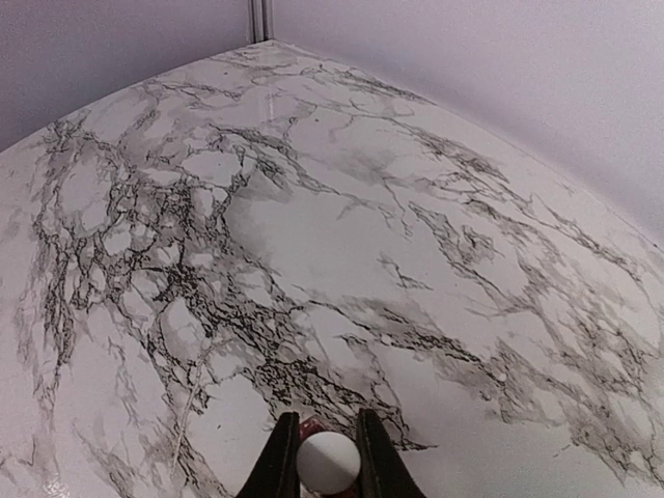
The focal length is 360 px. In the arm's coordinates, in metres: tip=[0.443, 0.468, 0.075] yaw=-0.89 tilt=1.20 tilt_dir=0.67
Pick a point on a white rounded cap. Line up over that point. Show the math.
White rounded cap: at (328, 457)
Spot straight below the gripper: (321, 459)
Offset right in the image ≈ -0.001 m
Offset up in the image ≈ -0.012 m
Image right, in the arm's axes = (cos(yaw), sin(yaw)) = (cos(-0.89), sin(-0.89)) = (0.629, -0.777)
Image up, in the arm's axes = (-sin(yaw), cos(yaw)) = (0.777, 0.629)
Move = offset right * image right + offset up * image up = -0.001 * (0.629, -0.777) + (-0.012) * (0.777, 0.629) = (-0.010, -0.007) m
Goal = tip + move = (0.443, 0.468) + (-0.010, -0.007) = (0.433, 0.461) m
Length of the move = sqrt((-0.010)^2 + (-0.007)^2) = 0.012 m
Already lined up (within 0.02 m)? 0.012 < 0.02, so yes
